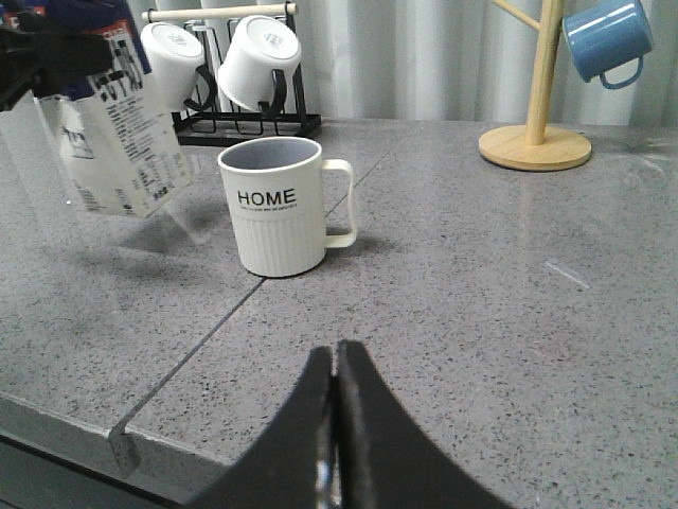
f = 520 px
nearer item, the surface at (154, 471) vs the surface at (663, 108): the surface at (154, 471)
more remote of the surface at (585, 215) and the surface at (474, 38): the surface at (474, 38)
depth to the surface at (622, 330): 35 cm
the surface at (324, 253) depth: 45 cm
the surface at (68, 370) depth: 36 cm
